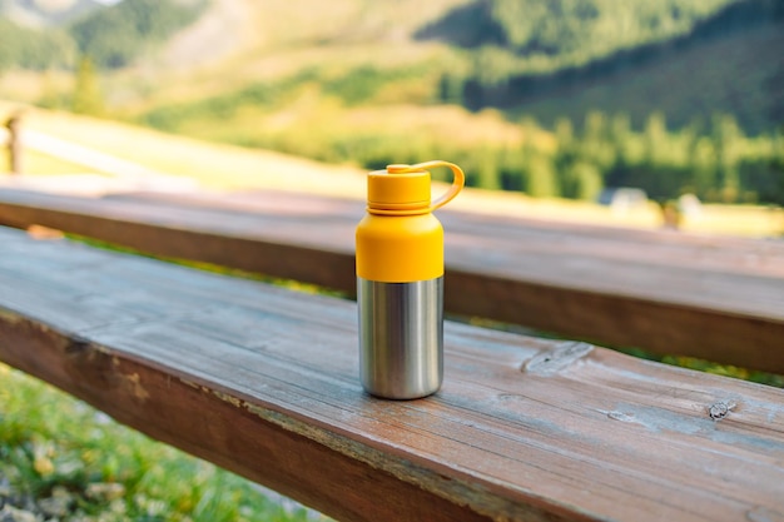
Q: Does the metal bottle base surpass 5.1 cm in width?
A: yes
Q: Does the thermos bottle surpass 13 cm in width?
A: no
Q: Does the yellow silicone sleeve surpass 5.5 cm in width?
A: yes
Q: How big is the yellow bottle cap along its longest side?
A: 8.1 cm
